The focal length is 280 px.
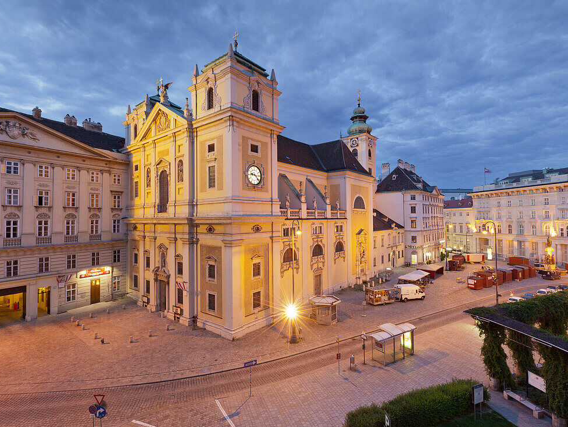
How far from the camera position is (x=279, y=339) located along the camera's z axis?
21886 mm

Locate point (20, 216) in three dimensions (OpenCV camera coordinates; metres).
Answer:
(-24.68, 0.31, 26.78)

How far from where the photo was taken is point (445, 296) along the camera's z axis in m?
33.6

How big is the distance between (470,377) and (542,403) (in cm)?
330

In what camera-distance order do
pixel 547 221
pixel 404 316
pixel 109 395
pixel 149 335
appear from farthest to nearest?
pixel 547 221
pixel 404 316
pixel 149 335
pixel 109 395

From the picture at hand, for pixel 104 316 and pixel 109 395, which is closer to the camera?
pixel 109 395

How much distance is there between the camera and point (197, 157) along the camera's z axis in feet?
82.5

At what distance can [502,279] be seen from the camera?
39291 millimetres

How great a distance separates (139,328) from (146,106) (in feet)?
76.9

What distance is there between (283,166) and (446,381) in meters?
24.6

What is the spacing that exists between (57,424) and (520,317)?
78.7 feet

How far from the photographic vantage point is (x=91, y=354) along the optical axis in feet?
65.8

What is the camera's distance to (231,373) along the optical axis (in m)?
17.3

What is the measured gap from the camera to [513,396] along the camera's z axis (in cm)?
1370

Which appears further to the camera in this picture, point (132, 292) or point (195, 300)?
point (132, 292)

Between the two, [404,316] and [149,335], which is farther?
[404,316]

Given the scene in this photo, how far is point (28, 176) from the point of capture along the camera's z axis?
27157 mm

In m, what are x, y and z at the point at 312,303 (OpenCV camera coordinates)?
(2.69, 8.46, 26.00)

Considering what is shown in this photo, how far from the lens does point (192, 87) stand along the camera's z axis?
25498 millimetres

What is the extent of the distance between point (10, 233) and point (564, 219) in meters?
79.1

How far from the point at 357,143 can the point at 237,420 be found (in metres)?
48.4

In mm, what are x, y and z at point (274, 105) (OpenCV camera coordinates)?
(-922, -10286, 26364)

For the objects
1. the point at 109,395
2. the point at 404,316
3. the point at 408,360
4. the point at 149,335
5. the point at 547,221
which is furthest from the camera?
the point at 547,221
